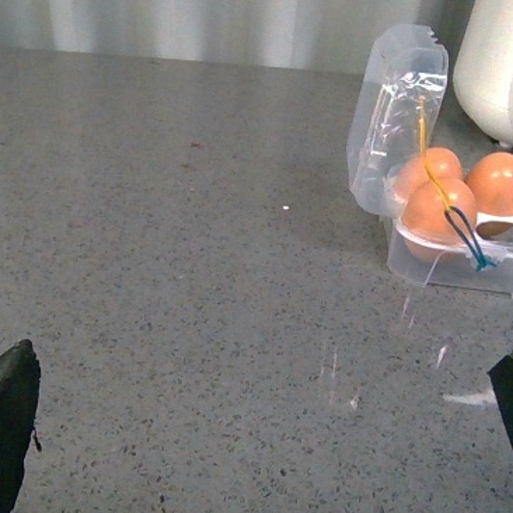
Give the pixel coordinates of the box. Return JSON.
=> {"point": [475, 250]}
